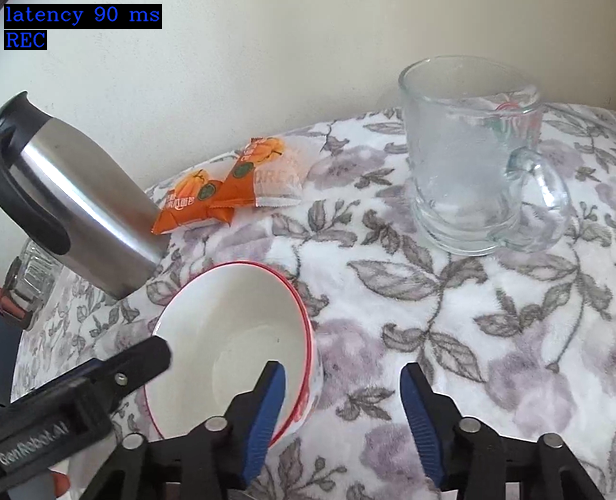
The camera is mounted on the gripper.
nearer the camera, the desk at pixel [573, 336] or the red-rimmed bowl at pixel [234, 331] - the desk
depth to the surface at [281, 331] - 8 in
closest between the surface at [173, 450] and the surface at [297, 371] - the surface at [173, 450]
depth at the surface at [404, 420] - 5 in
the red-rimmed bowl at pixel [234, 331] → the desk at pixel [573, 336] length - 9 in
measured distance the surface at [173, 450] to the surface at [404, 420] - 5 in
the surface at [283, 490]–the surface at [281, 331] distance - 4 in
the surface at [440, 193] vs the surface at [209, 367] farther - the surface at [209, 367]
